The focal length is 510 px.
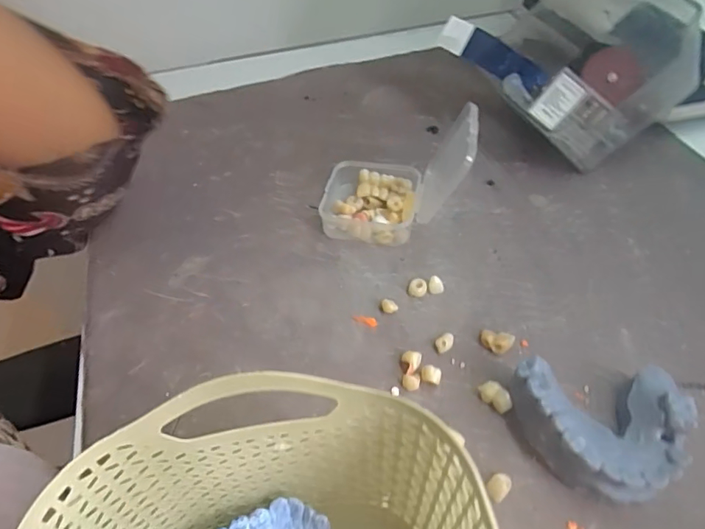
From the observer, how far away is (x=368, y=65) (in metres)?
0.439

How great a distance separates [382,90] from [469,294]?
8.47 inches

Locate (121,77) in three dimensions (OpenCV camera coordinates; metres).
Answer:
(-0.114, -0.092, 0.250)

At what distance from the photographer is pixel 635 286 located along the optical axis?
0.872 ft

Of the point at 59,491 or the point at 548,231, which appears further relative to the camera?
the point at 548,231

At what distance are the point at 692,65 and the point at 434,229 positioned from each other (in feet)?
0.545

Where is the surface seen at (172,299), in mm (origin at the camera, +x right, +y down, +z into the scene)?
(-98, 19, 276)

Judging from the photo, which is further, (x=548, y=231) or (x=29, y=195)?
(x=548, y=231)

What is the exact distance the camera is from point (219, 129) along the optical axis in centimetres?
38.5

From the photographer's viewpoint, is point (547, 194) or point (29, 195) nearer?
point (29, 195)

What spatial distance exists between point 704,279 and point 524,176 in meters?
0.119

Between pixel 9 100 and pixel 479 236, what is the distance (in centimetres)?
23.3

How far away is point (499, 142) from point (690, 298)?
0.516 ft

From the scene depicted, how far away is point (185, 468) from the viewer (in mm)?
160

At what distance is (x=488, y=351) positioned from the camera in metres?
0.245

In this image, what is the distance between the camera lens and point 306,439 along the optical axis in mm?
161

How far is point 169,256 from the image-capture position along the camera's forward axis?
299 mm

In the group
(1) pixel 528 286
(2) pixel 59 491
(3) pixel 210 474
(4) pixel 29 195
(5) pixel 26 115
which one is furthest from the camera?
(1) pixel 528 286

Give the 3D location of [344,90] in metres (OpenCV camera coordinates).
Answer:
(-0.007, -0.142, 0.413)

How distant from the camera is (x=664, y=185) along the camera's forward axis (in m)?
0.322

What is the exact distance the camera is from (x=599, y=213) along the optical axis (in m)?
0.303

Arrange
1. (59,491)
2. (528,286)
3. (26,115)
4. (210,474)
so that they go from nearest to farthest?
(59,491), (210,474), (26,115), (528,286)

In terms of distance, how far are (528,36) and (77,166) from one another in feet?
1.326
